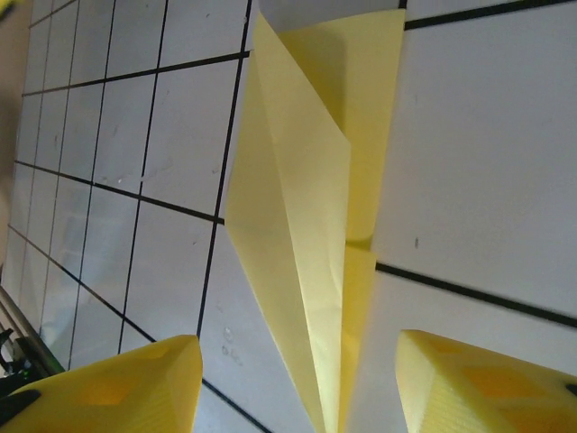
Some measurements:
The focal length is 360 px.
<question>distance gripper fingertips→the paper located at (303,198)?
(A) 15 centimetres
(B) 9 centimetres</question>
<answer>B</answer>
